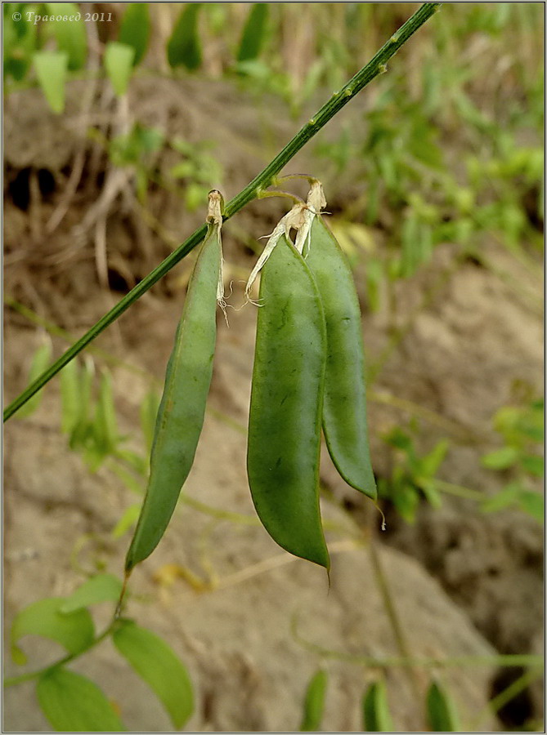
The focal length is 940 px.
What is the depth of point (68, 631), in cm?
11.6
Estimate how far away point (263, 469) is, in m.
0.081
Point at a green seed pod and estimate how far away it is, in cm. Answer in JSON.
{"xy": [181, 399], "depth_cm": 7.9}
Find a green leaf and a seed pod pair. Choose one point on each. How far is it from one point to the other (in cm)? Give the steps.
Green leaf: pixel (157, 669), depth ≈ 11.3 cm
Seed pod pair: pixel (306, 385), depth ≈ 8.1 cm
Gap across the image ≈ 3.8 cm
Depth gap = 11.3 − 8.1 = 3.2 cm
Distance = √(gap across the image² + depth gap²) = √(3.8² + 3.2²) = 5.0 cm
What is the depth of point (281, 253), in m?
0.083
